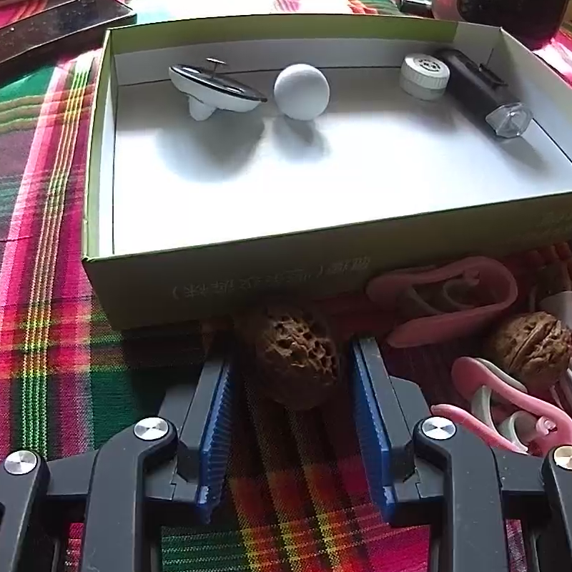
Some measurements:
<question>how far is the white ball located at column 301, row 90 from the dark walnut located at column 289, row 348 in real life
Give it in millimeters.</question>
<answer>125</answer>
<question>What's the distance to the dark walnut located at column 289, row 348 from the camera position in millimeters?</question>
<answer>107</answer>
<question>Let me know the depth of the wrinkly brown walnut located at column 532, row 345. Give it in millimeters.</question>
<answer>114</answer>
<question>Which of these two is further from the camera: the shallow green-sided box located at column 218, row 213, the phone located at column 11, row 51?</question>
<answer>phone</answer>
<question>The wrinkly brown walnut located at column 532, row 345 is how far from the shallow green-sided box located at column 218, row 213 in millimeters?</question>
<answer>117</answer>
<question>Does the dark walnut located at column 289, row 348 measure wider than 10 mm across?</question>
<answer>Yes</answer>
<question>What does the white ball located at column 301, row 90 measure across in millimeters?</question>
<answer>25</answer>
